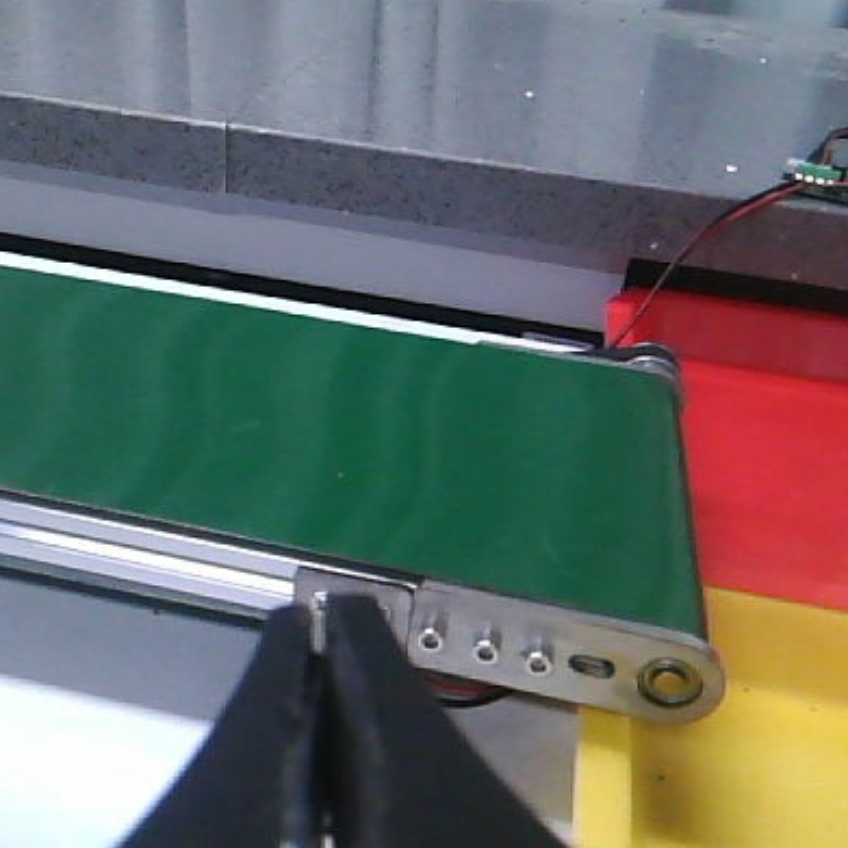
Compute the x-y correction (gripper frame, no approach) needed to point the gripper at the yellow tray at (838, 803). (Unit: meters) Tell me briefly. 0.152 m to the right and 0.156 m down, roughly.
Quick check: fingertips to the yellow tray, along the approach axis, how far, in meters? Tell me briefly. Approx. 0.161 m.
